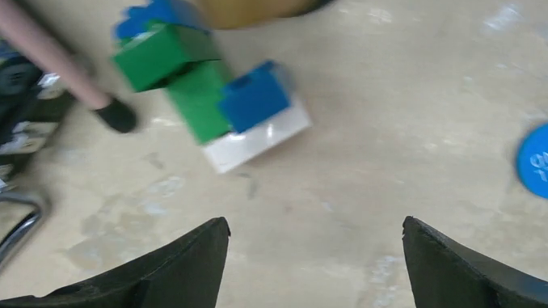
Q: Work out how far the pink tripod leg located at 41,57 is from the camera's viewpoint. Answer in metres.
A: 0.180
Q: am i left of the pink tripod leg located at 41,57
(Y/N)
A: N.
